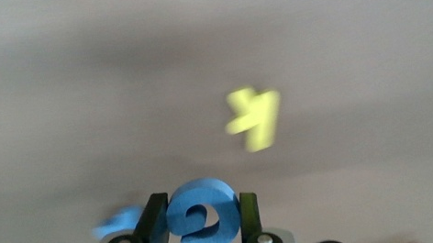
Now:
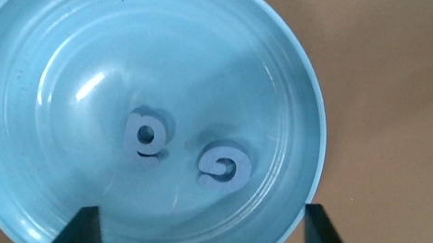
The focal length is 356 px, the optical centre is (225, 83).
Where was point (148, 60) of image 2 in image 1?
out of view
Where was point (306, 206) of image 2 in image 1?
on the gripper
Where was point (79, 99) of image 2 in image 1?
out of view
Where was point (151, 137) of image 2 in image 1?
out of view
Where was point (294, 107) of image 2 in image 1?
out of view
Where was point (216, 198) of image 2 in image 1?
out of view
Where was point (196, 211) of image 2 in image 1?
out of view
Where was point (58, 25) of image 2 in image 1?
out of view
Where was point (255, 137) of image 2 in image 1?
out of view
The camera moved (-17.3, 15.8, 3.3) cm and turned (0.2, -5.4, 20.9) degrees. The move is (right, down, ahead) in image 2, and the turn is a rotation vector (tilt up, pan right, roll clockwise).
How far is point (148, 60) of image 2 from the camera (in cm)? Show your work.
In image 1: out of view, so can't triangulate
Depth by eye ≈ 20.1 cm
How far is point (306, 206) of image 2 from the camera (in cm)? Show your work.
In image 1: it moves with the camera, so can't triangulate
Depth by eye ≈ 14.4 cm
